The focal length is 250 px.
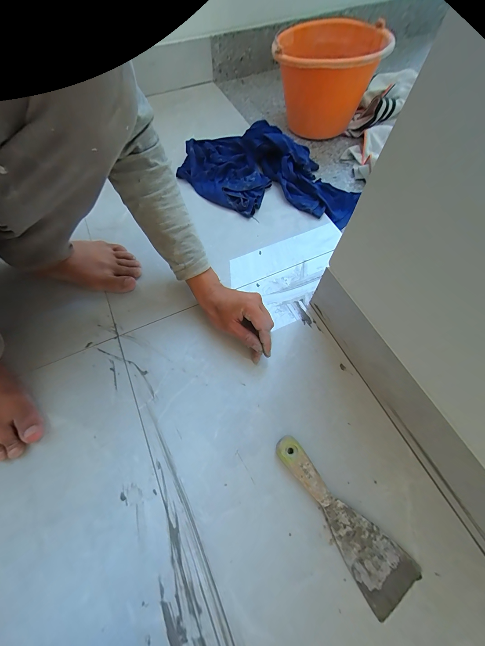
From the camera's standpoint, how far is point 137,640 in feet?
0.898

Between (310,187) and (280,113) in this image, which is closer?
(310,187)

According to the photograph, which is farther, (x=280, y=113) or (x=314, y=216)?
(x=280, y=113)

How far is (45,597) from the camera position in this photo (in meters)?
0.289

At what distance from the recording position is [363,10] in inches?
32.09

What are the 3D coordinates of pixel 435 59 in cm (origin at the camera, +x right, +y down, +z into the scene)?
(11.0, -15.1, 14.4)

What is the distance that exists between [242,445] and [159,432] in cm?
11.9

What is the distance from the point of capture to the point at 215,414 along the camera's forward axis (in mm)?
374

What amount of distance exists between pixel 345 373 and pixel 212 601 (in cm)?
32.7

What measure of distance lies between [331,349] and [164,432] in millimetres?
286

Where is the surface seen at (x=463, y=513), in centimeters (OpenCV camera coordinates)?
(26.8, 23.1, 30.7)

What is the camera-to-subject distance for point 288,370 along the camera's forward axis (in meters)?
0.400

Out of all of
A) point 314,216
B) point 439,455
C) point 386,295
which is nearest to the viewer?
point 386,295

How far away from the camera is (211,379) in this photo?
1.290ft

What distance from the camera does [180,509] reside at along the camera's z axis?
323mm

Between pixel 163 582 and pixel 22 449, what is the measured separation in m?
0.252

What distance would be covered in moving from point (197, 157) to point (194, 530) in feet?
2.288

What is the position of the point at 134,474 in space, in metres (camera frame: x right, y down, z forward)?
(-0.145, 0.204, 0.339)

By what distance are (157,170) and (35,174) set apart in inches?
6.17

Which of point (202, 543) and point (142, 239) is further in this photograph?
point (142, 239)

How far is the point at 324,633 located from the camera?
276 millimetres

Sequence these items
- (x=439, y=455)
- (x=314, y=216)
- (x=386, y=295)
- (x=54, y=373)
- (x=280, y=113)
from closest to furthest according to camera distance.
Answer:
(x=386, y=295) < (x=439, y=455) < (x=54, y=373) < (x=314, y=216) < (x=280, y=113)

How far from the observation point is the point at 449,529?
313 millimetres
